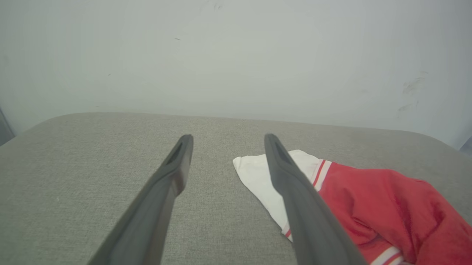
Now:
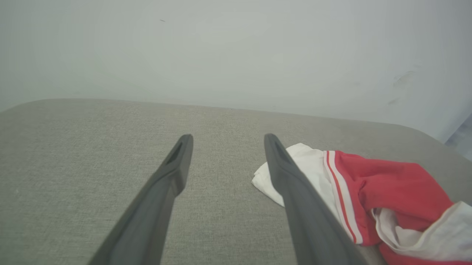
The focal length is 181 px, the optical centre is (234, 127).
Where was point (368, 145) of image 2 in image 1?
[378, 153]
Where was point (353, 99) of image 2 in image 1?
[362, 107]
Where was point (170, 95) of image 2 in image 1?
[185, 107]
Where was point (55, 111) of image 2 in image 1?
[83, 125]
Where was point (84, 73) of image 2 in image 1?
[106, 88]
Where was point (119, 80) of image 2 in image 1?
[138, 94]
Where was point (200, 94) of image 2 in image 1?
[212, 105]
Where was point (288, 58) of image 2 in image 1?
[296, 69]
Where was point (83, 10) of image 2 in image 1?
[106, 31]
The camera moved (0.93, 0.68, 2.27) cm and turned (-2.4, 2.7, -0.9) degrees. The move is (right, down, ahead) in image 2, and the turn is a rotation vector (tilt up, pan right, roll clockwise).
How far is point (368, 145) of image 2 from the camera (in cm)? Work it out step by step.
Match in image 1: (378, 153)
Lens distortion: small
Without the rotation = (378, 153) rotated by (2.4, -2.7, 0.9) degrees = (364, 147)
Disparity in x = 364 - 368 = -4 px, too small to triangulate
Depth by eye: about 37.2 cm
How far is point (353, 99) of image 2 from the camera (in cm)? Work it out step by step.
Match in image 1: (362, 107)
Lens distortion: small
Without the rotation = (362, 107) rotated by (2.4, -2.7, 0.9) degrees = (351, 102)
Disparity in y = 102 - 99 = 3 px, too small to triangulate
Depth by eye: about 66.3 cm
